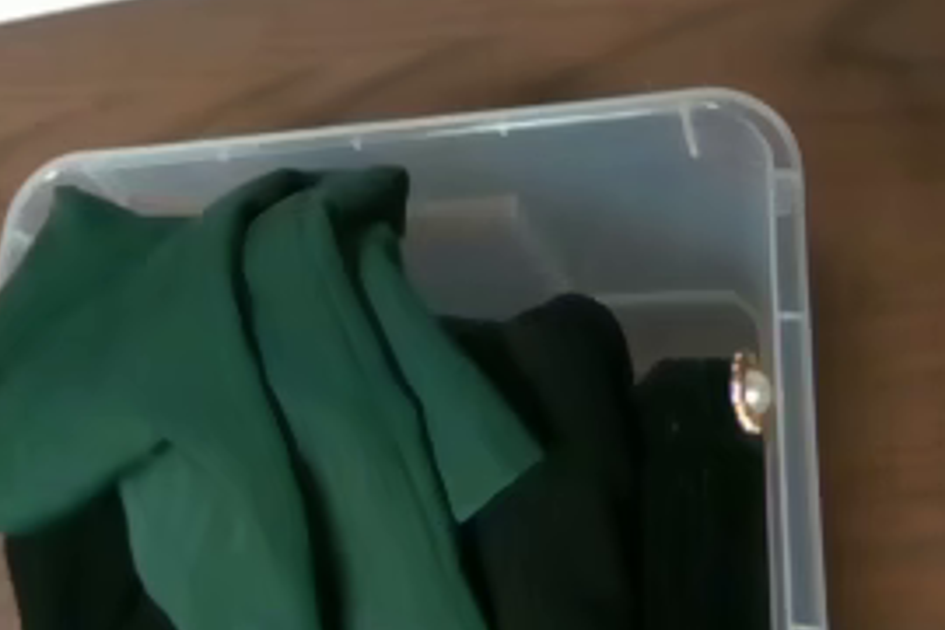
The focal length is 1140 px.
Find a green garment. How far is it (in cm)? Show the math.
Location: (211, 365)
Edges: (163, 607), (401, 171)
Size in pixels = sqrt((401 - 163)^2 + (607 - 171)^2) = 497 px
True size ≈ 14.9 cm
Distance = focal length * true size / size in pixels = 1140 * 14.9 / 497 = 34.2 cm
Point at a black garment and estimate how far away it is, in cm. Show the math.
Location: (701, 505)
Edges: (642, 613), (768, 608)
Size in pixels = sqrt((768 - 642)^2 + (613 - 608)^2) = 126 px
True size ≈ 3.3 cm
Distance = focal length * true size / size in pixels = 1140 * 3.3 / 126 = 29.9 cm
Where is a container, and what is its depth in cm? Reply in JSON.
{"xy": [617, 197], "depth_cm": 40.9}
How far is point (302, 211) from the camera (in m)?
0.339
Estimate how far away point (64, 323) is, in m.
0.364
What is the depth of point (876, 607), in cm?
39.0
